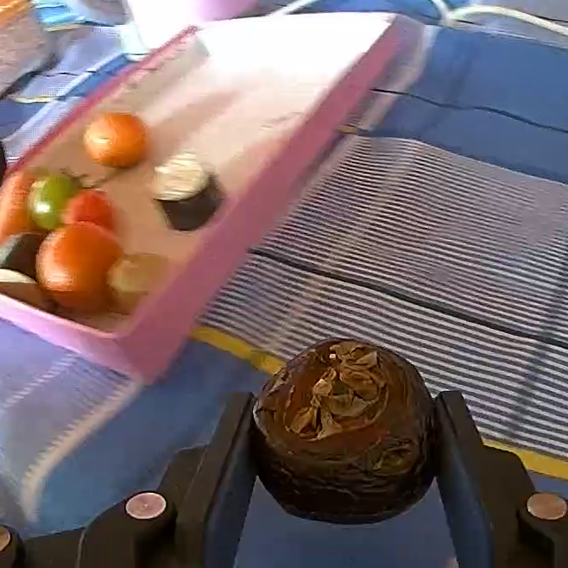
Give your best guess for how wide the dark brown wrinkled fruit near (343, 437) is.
Around 4 centimeters.
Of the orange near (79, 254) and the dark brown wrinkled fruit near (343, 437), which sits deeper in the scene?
The orange.
